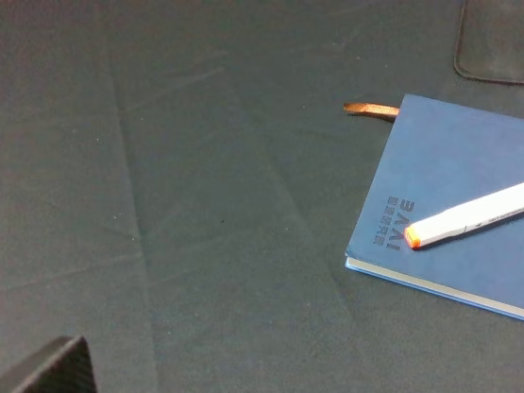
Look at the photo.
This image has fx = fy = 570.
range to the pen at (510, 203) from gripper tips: 29.6cm
